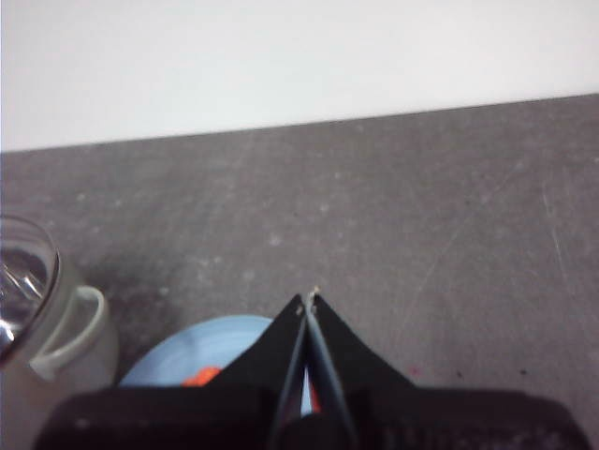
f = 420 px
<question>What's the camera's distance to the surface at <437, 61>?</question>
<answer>I'd say 70.7 cm.</answer>
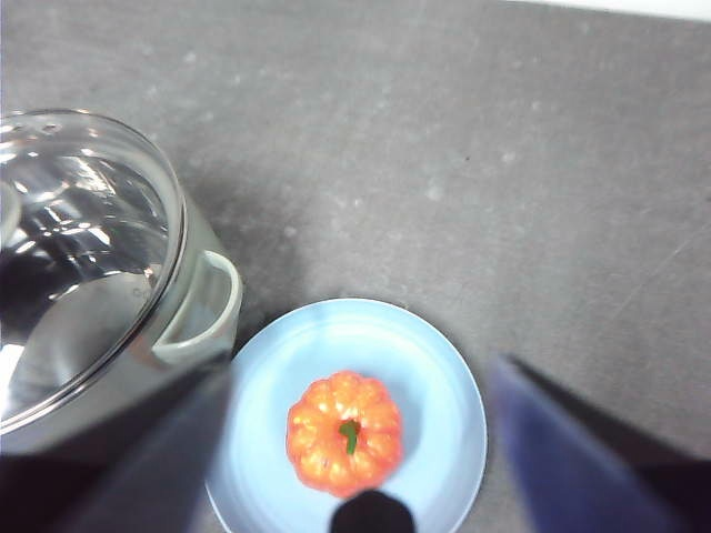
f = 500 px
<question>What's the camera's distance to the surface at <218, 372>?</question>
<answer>I'd say 11.4 cm.</answer>
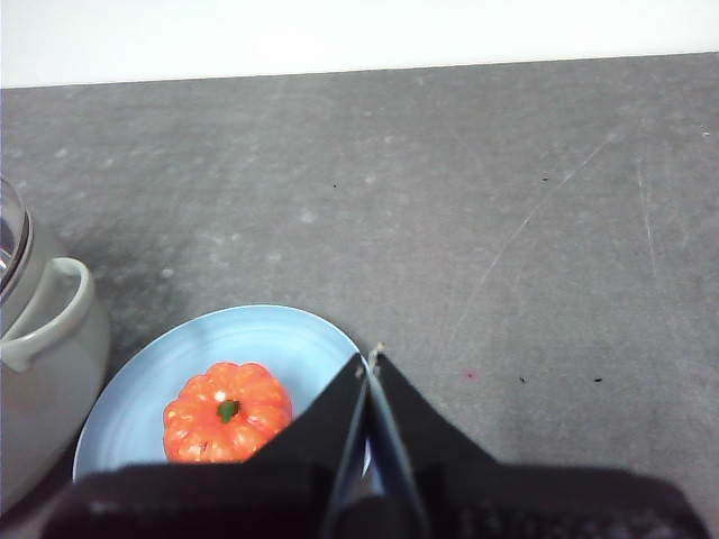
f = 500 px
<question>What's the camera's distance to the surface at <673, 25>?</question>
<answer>I'd say 67.8 cm.</answer>
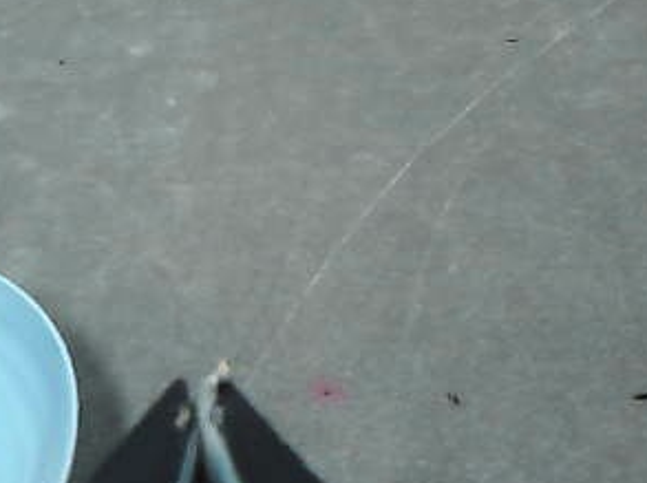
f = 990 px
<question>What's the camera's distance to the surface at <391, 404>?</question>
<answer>I'd say 29.7 cm.</answer>
